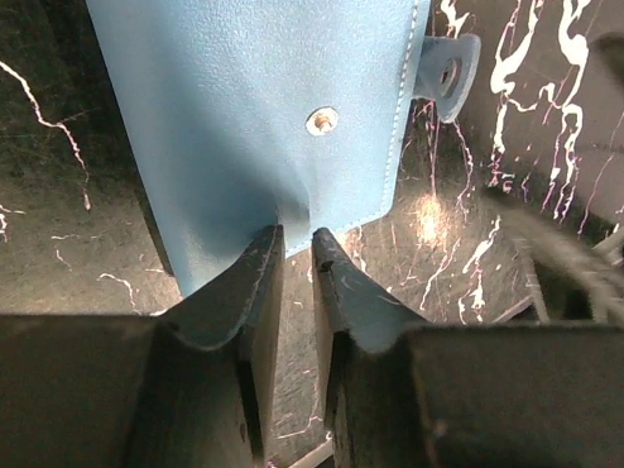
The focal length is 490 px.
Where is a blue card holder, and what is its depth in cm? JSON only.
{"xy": [262, 23], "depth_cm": 10.0}
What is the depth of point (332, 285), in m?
0.096
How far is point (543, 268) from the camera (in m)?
0.151
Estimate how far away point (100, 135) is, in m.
0.121
